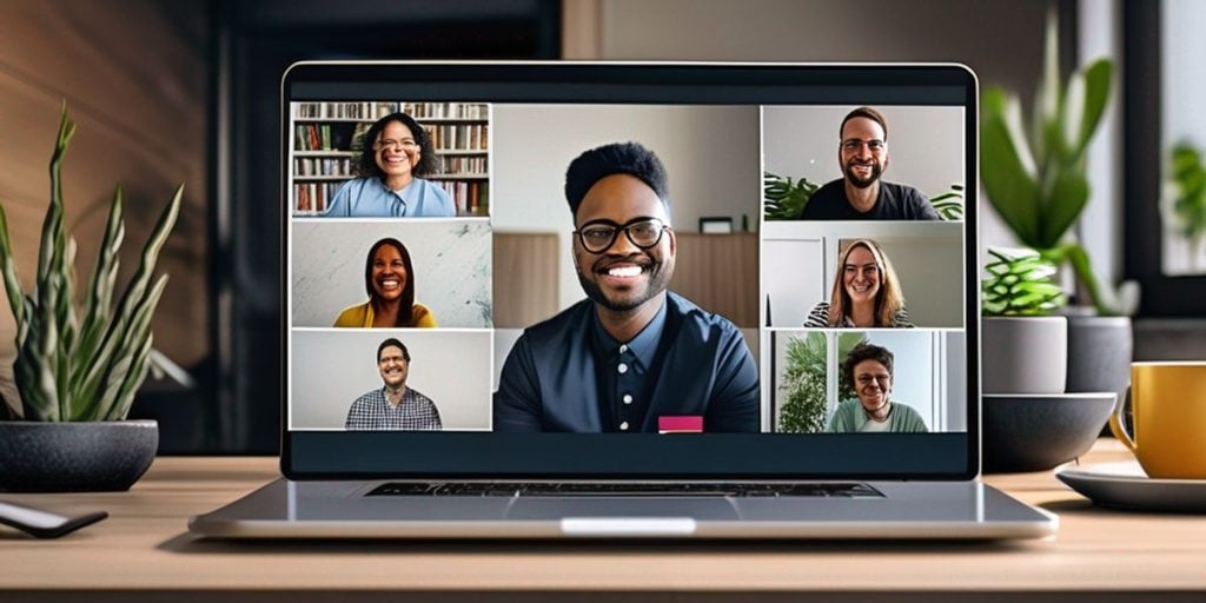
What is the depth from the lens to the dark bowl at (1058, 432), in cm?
94.6
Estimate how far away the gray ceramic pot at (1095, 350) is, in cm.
105.3
